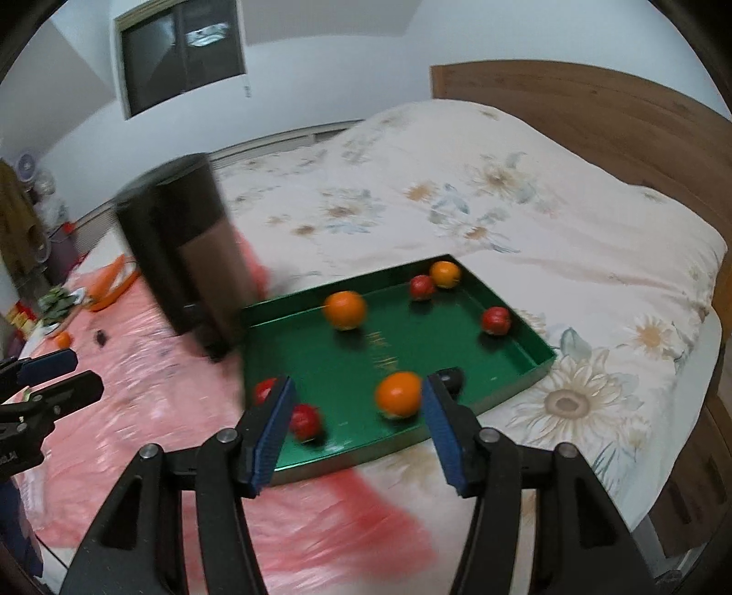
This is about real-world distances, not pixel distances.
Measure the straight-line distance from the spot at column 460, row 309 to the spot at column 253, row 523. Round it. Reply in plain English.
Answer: Measured point to point, the spot at column 460, row 309 and the spot at column 253, row 523 are 32 centimeters apart.
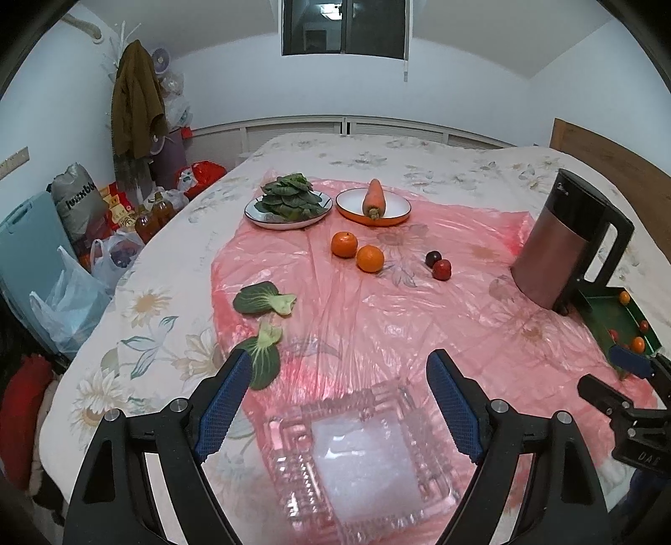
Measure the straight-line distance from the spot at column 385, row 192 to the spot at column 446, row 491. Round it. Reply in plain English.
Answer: Measured point to point, the spot at column 385, row 192 and the spot at column 446, row 491 are 62 centimeters apart.
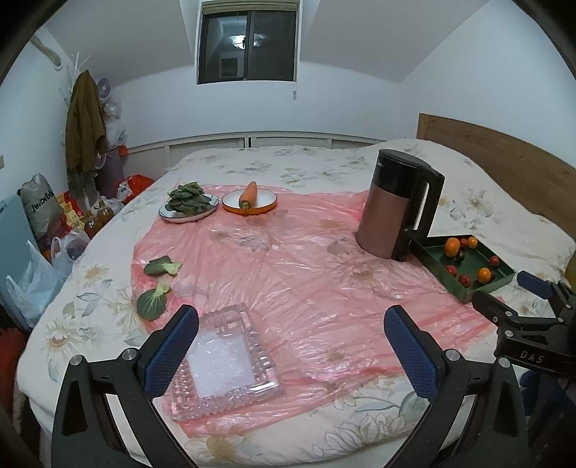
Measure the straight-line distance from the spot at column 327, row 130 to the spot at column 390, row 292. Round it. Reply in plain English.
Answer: Measured point to point, the spot at column 327, row 130 and the spot at column 390, row 292 are 204 centimeters apart.
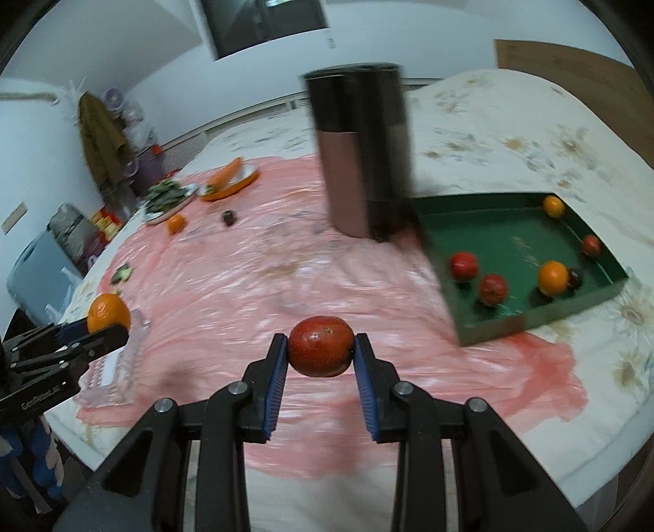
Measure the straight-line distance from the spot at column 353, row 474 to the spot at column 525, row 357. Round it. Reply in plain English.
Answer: Measured point to point, the spot at column 353, row 474 and the spot at column 525, row 357 are 17 centimeters apart.
